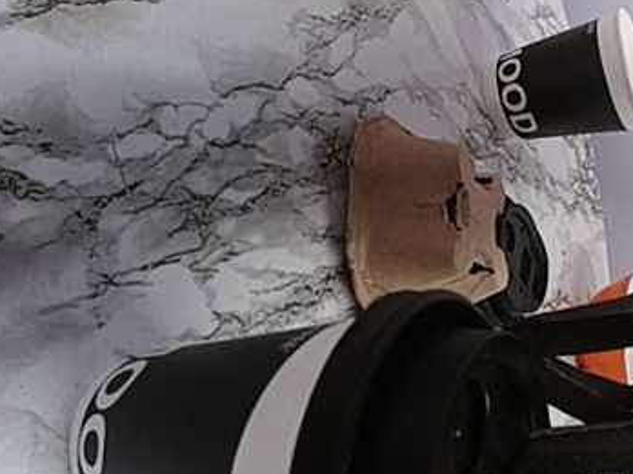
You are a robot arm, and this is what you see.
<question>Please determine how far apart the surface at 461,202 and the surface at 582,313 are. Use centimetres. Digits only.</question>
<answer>13.5</answer>
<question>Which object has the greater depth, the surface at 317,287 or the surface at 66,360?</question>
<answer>surface at 317,287</answer>
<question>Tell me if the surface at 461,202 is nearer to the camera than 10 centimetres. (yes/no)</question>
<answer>No</answer>
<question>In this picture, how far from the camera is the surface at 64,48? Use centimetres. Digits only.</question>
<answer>18.8</answer>
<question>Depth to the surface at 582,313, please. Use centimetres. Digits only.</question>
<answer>14.7</answer>
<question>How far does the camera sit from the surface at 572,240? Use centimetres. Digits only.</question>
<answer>53.6</answer>
